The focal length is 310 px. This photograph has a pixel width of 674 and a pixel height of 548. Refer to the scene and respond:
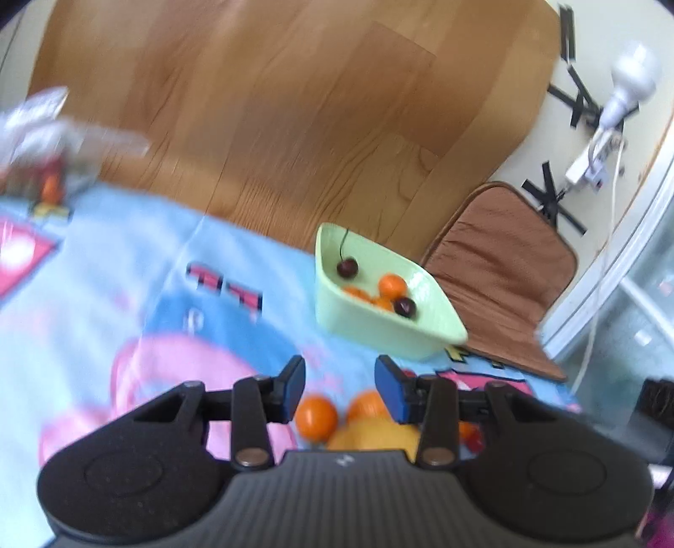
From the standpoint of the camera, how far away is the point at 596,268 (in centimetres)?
57.6

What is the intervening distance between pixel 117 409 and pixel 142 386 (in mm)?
25

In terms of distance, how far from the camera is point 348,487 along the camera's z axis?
0.166ft

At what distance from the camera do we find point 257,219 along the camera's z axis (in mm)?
417

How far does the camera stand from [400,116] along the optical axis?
361 mm

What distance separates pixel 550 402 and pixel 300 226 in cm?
49.2

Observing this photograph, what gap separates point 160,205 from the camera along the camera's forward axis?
0.334 meters

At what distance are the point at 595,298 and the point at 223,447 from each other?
2.573ft

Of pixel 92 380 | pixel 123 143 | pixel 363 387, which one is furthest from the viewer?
pixel 123 143

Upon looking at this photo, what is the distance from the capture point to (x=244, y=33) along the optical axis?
0.903 ft

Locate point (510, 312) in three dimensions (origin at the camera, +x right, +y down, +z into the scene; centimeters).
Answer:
(34.7, 4.7, 59.4)

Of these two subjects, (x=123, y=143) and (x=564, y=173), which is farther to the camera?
(x=564, y=173)

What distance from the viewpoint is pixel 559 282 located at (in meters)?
0.587

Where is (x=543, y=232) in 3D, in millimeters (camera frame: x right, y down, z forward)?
(371, -108, 495)

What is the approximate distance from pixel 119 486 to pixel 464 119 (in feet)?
1.541

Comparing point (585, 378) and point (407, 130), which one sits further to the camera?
point (585, 378)

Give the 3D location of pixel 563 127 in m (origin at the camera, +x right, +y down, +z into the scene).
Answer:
(0.381, -0.284, 0.393)

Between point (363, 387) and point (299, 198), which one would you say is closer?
point (363, 387)

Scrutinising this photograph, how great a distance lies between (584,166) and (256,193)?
0.548m

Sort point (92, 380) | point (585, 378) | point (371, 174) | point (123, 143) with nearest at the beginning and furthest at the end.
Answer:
point (92, 380) < point (123, 143) < point (371, 174) < point (585, 378)

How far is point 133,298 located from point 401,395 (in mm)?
219

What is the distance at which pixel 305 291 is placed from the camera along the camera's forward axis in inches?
13.63

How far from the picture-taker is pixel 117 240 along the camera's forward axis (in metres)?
0.247
